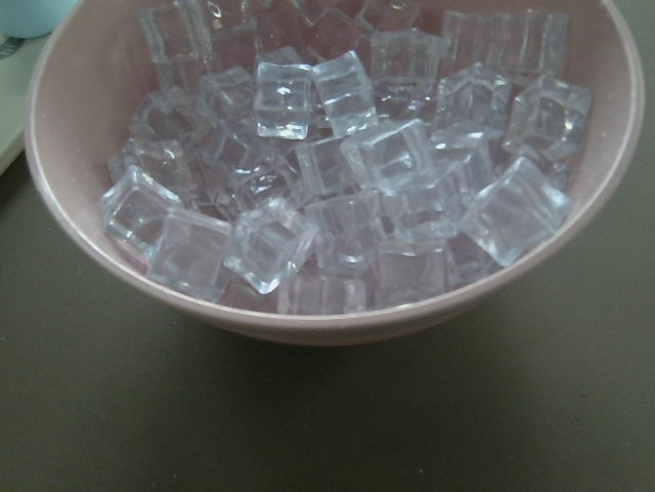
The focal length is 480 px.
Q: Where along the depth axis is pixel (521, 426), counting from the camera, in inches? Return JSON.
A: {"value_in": 7.5}
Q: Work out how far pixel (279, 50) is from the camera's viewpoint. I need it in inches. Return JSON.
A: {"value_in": 8.8}
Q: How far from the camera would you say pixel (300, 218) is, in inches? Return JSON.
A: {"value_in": 6.6}
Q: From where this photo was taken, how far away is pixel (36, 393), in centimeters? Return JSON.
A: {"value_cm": 21.0}
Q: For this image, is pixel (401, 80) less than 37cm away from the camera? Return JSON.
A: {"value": true}
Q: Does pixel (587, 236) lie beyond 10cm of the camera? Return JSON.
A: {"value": true}
